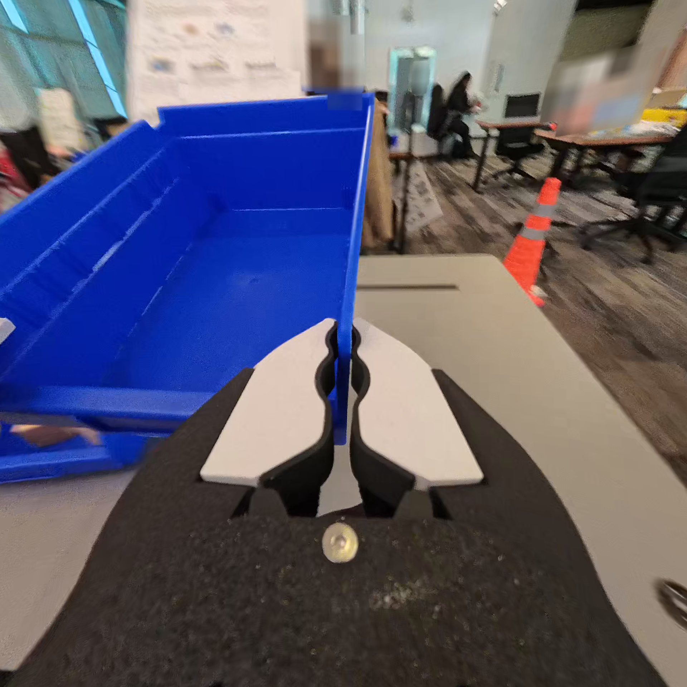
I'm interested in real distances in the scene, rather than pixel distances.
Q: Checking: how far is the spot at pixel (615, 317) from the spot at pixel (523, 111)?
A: around 11.5 feet
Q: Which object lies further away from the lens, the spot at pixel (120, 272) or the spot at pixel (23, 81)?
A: the spot at pixel (23, 81)
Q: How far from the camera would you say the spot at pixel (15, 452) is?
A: around 1.2 feet
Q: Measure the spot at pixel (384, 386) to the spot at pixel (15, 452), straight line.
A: around 1.7 feet
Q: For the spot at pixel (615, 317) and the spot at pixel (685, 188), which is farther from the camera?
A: the spot at pixel (685, 188)
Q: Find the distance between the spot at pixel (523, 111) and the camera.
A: around 12.1 feet
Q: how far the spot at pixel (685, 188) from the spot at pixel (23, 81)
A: around 25.0 feet
